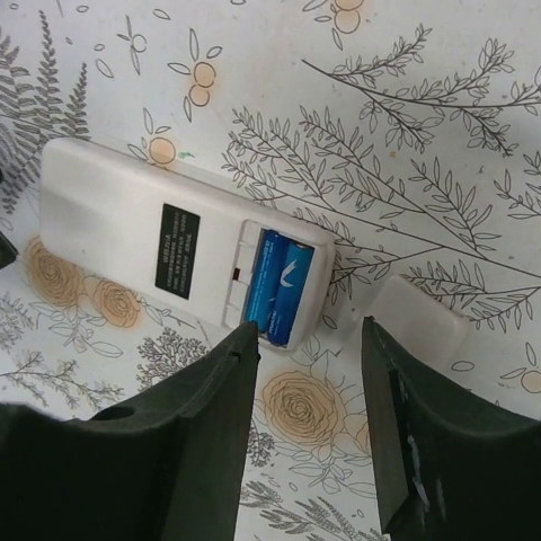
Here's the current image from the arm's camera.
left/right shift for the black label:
50 mm left.
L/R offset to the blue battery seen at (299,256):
4 mm left.
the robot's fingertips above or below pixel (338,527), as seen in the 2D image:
Above.
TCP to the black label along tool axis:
43 mm.
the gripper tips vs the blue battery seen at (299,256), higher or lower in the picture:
Lower.
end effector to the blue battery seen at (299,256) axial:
28 mm.
